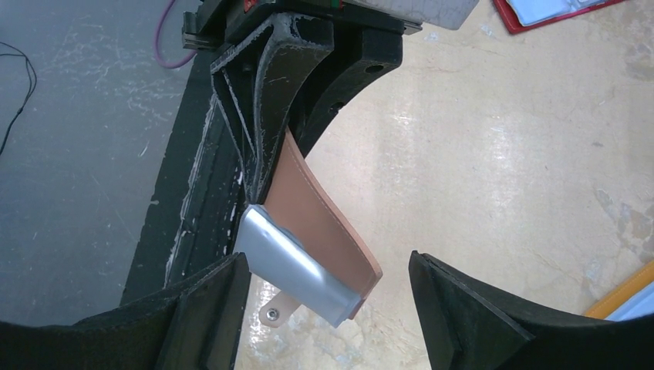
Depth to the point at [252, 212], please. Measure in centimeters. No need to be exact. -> 21 cm
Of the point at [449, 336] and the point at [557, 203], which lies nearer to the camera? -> the point at [449, 336]
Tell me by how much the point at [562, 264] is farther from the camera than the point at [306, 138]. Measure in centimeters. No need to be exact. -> 16 cm
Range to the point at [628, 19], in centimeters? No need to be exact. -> 41 cm
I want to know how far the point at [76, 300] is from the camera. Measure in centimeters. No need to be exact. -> 39 cm
